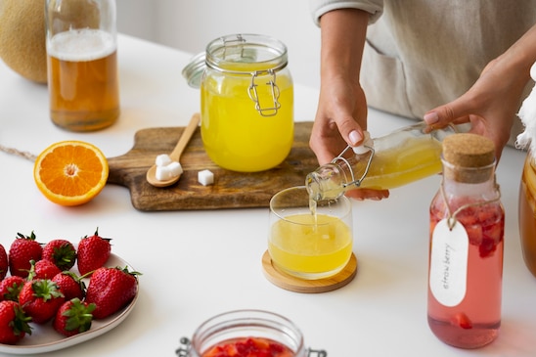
estimated depth of the glass bottle with cork stopper near [467, 245] ... 1.2m
the swing-top glass jar near [245, 101] distance from viewpoint ... 1.5m
the swing-top glass jar near [245, 101] grasp width ... 0.1m
the glass of yellow juice near [309, 234] real width ... 0.1m
measured depth of the glass of yellow juice near [309, 234] ... 1.3m
proximity winner the wooden coaster near [309, 284] vs the wooden spoon near [174, 155] ... the wooden coaster
est. length of the glass bottle with cork stopper near [467, 245] ... 0.2m
